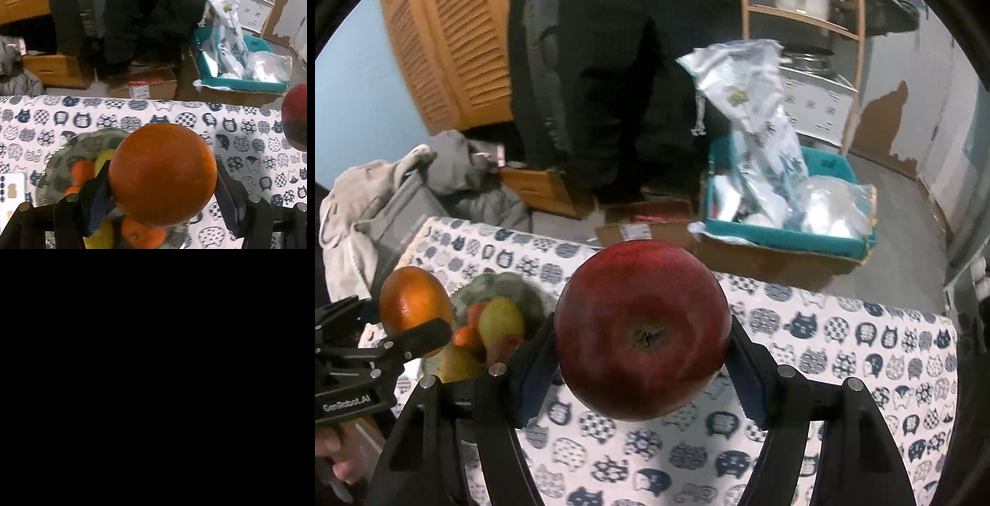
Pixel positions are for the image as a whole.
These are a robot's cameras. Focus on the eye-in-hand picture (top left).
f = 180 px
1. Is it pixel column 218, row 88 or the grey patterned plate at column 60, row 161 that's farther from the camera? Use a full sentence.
When pixel column 218, row 88 and the grey patterned plate at column 60, row 161 are compared by camera distance, the farther is pixel column 218, row 88.
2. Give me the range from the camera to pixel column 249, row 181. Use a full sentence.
Relative to the camera, pixel column 249, row 181 sits at a depth of 29.7 cm.
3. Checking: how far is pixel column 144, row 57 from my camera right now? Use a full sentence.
Looking through the camera, pixel column 144, row 57 is about 78.5 cm away.
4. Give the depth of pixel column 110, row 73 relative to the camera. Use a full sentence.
The range from the camera to pixel column 110, row 73 is 74.5 cm.
